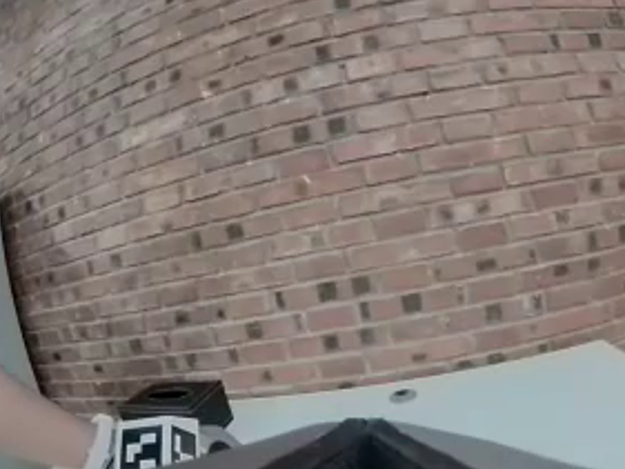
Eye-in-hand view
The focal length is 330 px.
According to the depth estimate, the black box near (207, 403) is 23.6 inches from the camera.
